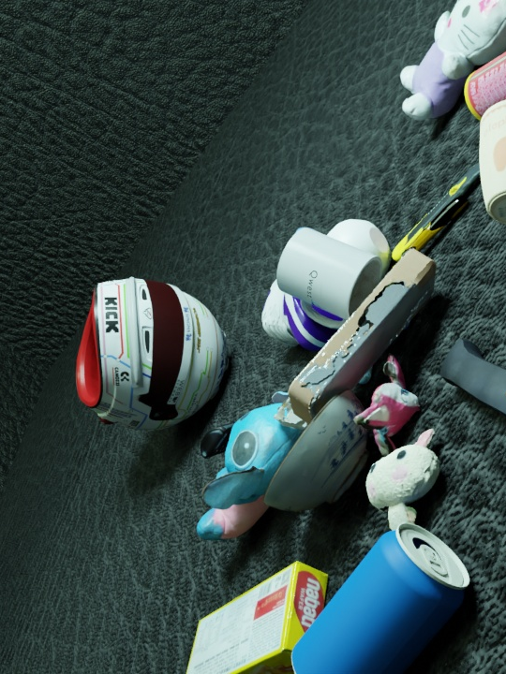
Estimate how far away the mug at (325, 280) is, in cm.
103.2
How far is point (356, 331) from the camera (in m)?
0.90
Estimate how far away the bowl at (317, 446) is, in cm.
87.6
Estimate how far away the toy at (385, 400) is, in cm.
86.6
